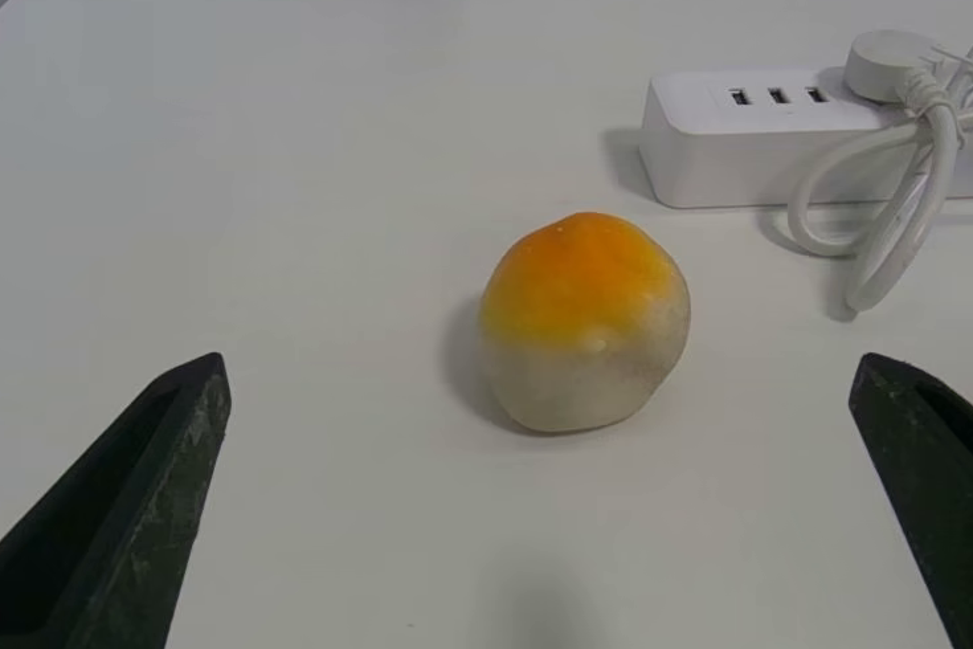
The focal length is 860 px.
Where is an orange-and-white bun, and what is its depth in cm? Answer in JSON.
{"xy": [584, 321], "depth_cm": 21.2}
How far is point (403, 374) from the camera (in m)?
0.253
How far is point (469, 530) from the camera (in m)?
0.213
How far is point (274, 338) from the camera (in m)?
0.265
